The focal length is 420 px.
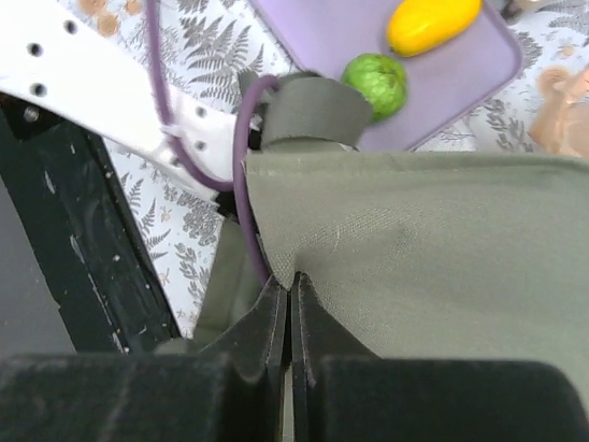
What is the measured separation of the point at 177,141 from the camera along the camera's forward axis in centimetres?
25.9

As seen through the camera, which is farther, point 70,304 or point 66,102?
point 70,304

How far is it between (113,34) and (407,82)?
1.216 ft

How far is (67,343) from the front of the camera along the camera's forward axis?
0.519 metres

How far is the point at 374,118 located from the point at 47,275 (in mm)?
439

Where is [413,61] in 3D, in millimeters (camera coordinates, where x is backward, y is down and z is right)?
(-497, -187, 140)

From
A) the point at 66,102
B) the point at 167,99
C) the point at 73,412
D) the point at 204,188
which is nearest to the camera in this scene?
the point at 73,412

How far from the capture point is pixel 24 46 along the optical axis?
0.646ft

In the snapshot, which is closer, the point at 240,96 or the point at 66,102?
the point at 66,102

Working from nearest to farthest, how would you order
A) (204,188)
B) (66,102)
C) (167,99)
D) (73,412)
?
(73,412) < (66,102) < (167,99) < (204,188)

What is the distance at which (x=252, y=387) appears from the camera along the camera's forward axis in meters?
0.042

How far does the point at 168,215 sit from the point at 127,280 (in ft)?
0.310

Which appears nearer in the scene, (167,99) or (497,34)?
(167,99)

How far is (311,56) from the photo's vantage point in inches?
20.02

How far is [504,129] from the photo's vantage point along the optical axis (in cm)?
49.0

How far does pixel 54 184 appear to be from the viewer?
529 mm

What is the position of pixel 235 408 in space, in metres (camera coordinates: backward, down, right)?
(-0.041, 0.018, -0.006)

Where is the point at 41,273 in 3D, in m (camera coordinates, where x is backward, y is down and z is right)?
(-0.525, 0.066, -0.318)

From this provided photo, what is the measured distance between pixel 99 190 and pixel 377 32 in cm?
39.0

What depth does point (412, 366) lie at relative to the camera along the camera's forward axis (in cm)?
3.4

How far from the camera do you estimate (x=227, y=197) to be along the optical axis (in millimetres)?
298

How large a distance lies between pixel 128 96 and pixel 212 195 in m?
0.085

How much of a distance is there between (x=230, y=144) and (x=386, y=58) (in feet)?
0.804
